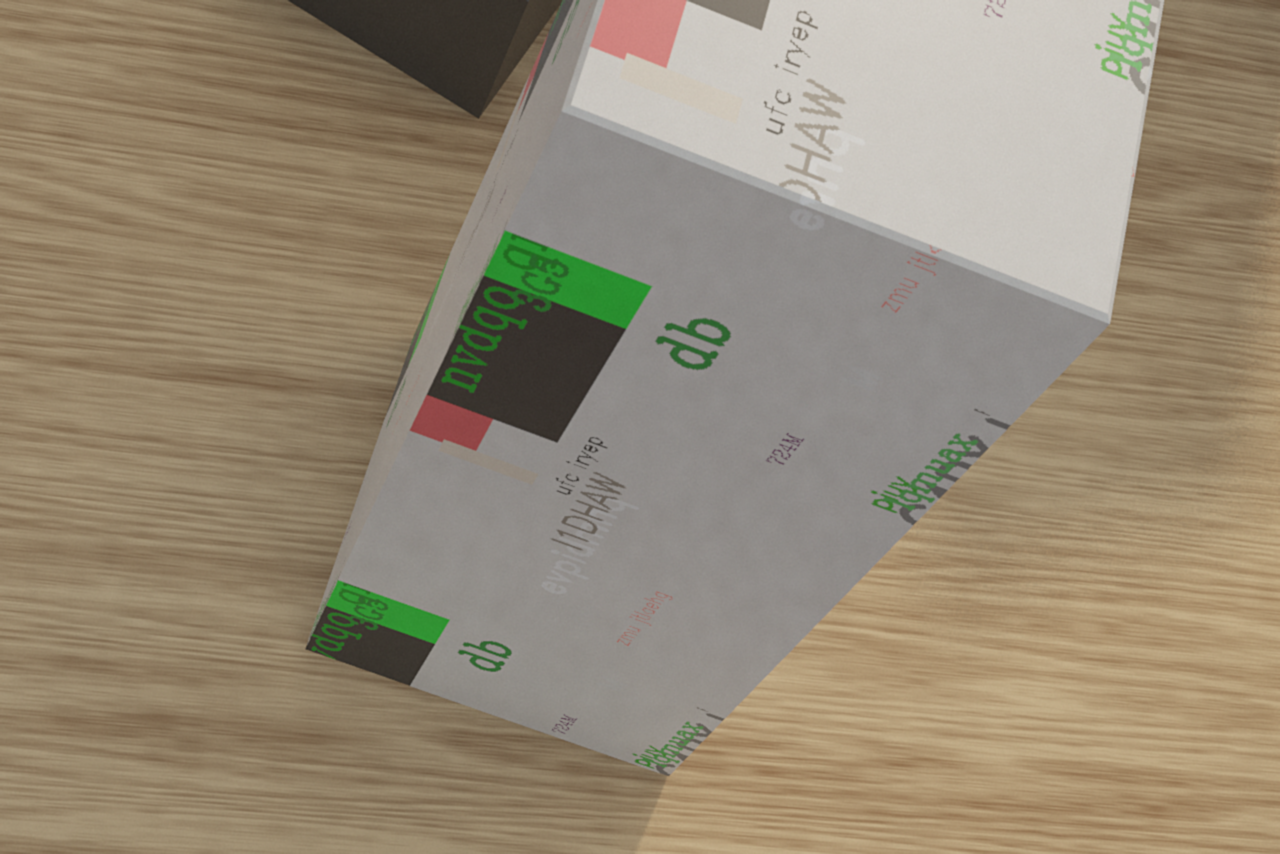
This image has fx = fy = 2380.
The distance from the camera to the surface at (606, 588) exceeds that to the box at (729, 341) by 7.3cm.
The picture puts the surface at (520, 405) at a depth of 35.2cm.
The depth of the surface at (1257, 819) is 49.4cm.
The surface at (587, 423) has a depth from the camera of 35.2cm.
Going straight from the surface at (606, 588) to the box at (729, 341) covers 8.4cm.
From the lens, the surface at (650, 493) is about 36.5cm away.
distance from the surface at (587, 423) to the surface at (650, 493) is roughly 2.0cm
